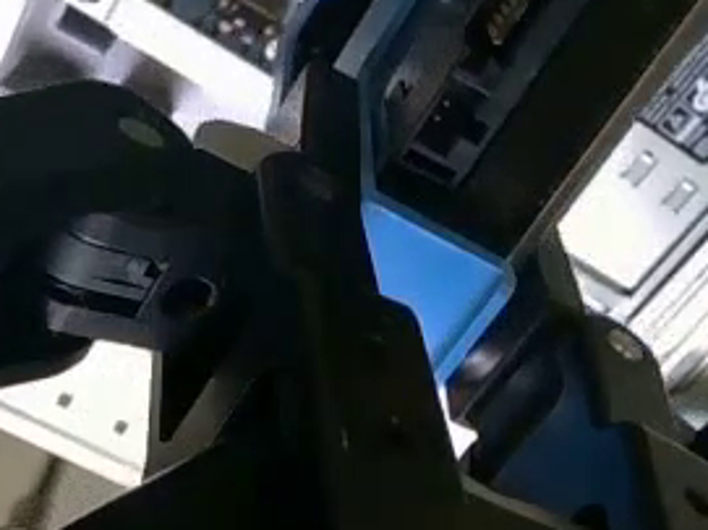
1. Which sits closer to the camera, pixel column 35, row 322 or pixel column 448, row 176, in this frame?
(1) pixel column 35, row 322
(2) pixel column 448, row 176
1
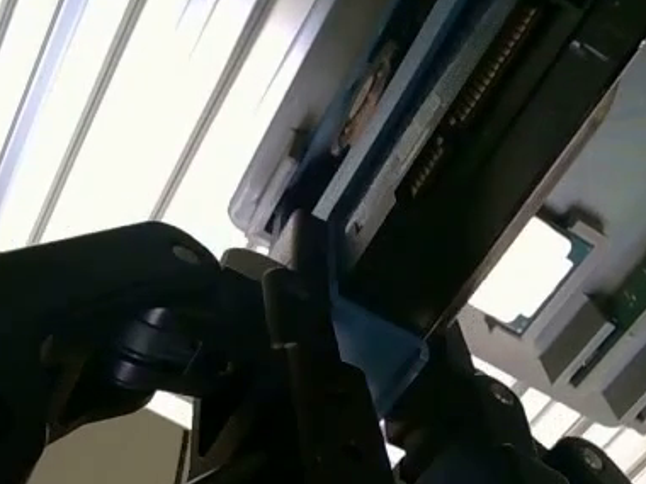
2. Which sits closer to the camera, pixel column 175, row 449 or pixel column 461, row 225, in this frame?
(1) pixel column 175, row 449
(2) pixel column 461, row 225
2
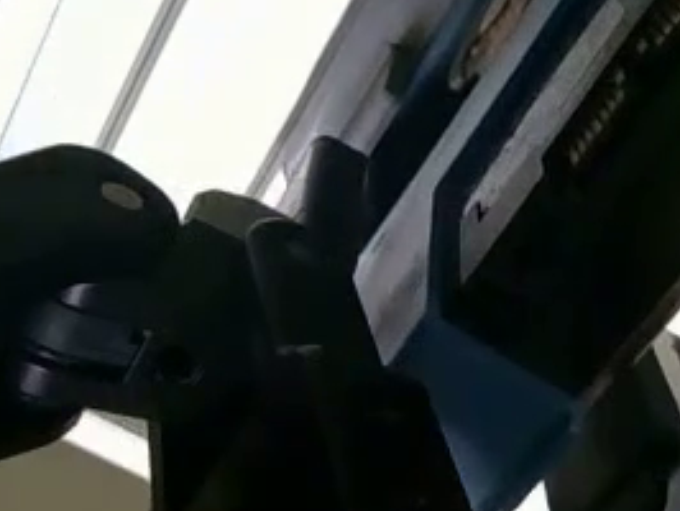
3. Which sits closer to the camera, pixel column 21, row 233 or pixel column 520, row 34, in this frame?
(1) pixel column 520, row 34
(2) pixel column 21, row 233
2
